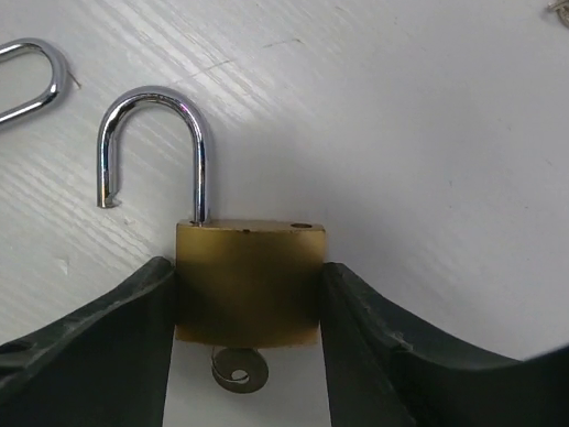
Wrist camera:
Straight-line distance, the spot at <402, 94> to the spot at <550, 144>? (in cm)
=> ~6 centimetres
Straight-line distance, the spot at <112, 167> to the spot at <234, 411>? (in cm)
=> ~10 centimetres
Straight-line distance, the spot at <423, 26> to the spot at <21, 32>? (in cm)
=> ~13 centimetres
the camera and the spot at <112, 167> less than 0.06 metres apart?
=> no
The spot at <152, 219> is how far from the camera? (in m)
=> ~0.15 metres
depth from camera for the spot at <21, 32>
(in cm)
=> ~13 centimetres
